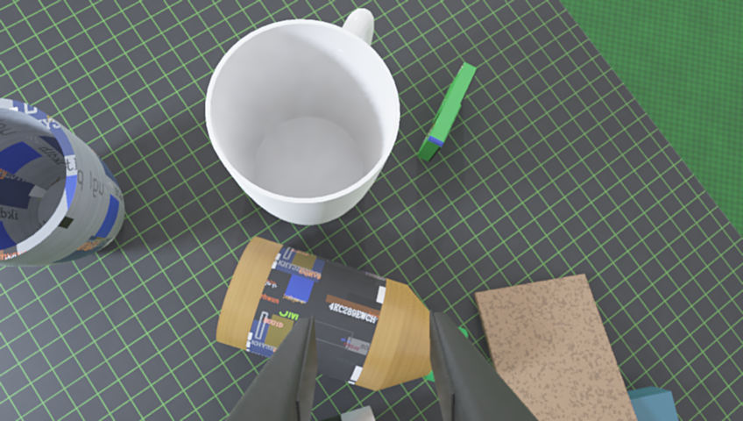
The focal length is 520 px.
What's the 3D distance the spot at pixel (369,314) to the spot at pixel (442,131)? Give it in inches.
around 4 inches
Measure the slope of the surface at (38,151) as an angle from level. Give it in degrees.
around 82°
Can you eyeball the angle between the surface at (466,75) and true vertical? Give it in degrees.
around 90°
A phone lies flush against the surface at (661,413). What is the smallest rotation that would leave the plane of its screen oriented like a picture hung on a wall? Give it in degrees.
around 90°
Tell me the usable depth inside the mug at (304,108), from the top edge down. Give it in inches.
around 4 inches
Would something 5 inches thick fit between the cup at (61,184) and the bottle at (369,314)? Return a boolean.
false
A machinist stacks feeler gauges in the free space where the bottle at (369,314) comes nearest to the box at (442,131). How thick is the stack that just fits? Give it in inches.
around 3 inches
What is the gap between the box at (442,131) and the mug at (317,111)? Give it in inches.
around 1 inch
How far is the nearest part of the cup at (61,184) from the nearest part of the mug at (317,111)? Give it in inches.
around 2 inches
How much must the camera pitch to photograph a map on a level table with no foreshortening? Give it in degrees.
around 11°
